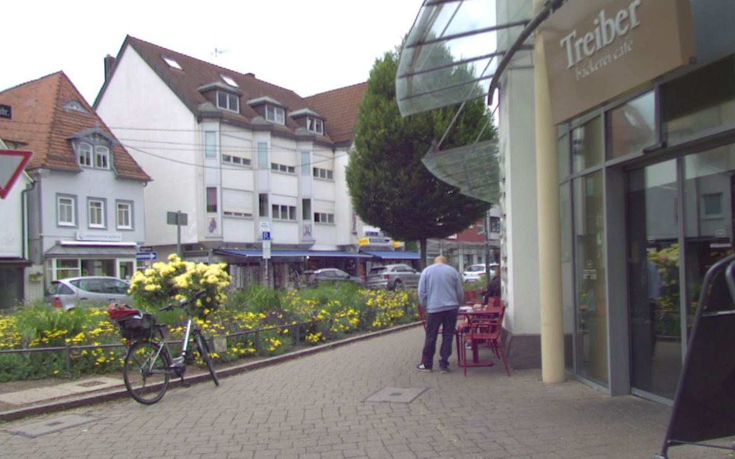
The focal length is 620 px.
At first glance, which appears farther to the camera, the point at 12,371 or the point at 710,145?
the point at 12,371

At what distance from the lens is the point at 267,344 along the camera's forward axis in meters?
10.2

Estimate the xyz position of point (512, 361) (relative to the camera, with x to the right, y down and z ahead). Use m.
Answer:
(1.83, 1.63, 7.82)

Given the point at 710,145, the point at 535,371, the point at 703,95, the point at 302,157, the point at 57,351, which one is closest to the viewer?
the point at 710,145

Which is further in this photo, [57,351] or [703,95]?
[57,351]

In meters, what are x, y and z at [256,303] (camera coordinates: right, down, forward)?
(-2.10, 1.37, 11.60)

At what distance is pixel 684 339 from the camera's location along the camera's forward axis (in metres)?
5.43

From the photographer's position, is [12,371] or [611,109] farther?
[12,371]

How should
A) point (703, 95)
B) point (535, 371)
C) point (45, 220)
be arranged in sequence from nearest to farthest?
point (703, 95), point (535, 371), point (45, 220)

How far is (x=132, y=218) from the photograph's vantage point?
31166 millimetres

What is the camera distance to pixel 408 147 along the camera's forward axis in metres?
18.5

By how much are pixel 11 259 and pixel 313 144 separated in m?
20.6

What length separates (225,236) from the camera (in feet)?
115

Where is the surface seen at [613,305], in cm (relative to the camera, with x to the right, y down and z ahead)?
(280, 85, 715)

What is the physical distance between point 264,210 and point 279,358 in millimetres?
29205

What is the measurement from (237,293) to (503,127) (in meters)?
7.01

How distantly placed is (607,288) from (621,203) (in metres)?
1.18

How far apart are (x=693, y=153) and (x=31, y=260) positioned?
93.2 ft

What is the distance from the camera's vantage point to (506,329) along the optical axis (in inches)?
350

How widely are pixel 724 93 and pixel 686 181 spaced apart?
78cm

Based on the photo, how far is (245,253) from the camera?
36.2 m

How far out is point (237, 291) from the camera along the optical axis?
42.9 feet

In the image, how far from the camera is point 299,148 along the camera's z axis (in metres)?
40.9
